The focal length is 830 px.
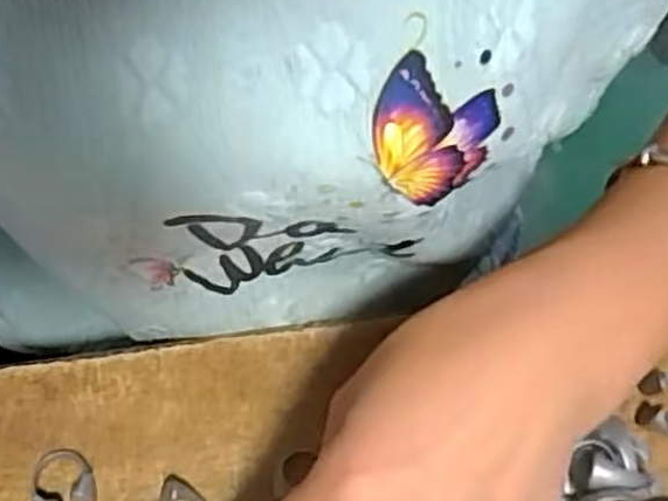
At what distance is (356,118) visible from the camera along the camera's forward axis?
22.9 cm

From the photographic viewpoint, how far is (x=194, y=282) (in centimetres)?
30.4

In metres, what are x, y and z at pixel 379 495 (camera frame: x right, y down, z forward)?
(0.011, 0.065, 0.227)

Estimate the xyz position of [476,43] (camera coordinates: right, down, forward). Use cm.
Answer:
(3.6, -5.4, 22.2)

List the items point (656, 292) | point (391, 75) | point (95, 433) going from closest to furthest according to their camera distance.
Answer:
point (391, 75) < point (656, 292) < point (95, 433)

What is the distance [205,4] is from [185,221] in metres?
0.072

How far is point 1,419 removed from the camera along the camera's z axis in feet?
1.026

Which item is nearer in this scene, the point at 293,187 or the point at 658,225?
the point at 293,187

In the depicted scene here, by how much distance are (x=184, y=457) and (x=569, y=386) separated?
0.143 m

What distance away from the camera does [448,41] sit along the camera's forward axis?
0.219 m

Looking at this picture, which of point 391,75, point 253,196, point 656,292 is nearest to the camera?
point 391,75

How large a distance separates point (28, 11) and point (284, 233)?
11.5 cm

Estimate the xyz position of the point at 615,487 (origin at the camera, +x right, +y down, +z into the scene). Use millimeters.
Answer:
(96, 82, 310)

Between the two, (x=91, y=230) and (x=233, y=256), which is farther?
(x=233, y=256)

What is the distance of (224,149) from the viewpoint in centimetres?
22.8

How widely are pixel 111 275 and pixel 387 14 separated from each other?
13.4cm

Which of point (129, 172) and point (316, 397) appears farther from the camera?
point (316, 397)

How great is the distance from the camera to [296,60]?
0.220m

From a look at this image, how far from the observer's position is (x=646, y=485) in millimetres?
312

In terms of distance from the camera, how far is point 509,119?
245 millimetres

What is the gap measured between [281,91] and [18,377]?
0.176 meters

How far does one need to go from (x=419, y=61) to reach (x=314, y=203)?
5.4 cm

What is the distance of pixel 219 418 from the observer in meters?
0.322
